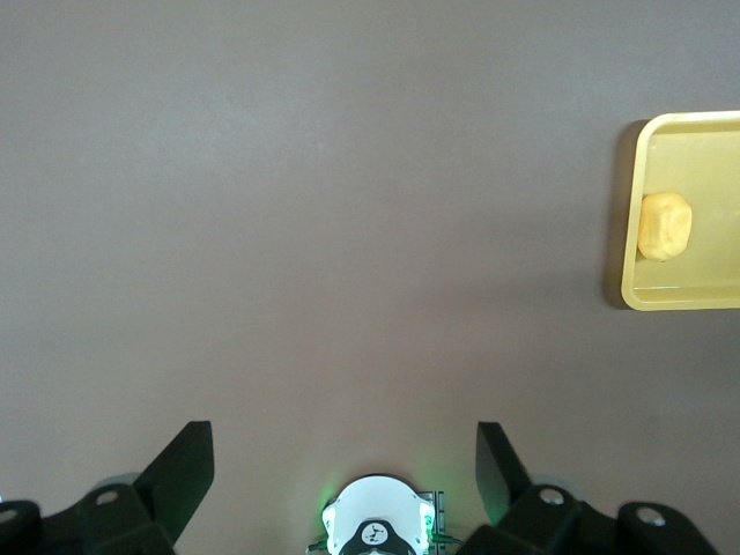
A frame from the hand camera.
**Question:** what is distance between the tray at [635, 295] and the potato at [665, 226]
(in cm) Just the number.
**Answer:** 10.5

